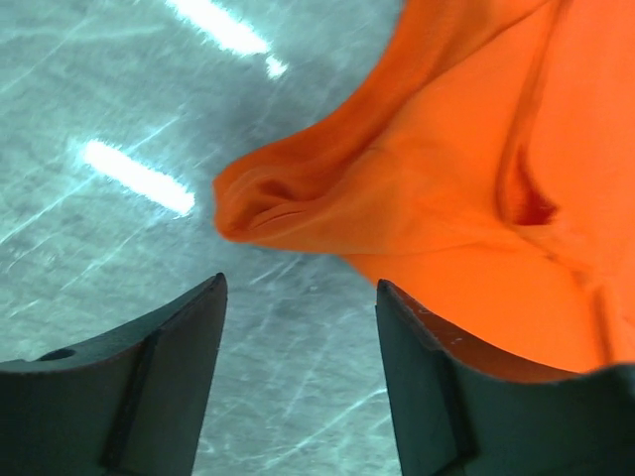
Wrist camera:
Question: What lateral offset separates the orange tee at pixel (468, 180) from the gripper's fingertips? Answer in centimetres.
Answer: right by 9.3

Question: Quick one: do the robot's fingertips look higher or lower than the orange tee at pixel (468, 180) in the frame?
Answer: lower

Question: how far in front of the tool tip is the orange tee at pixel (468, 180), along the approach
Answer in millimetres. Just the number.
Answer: 88

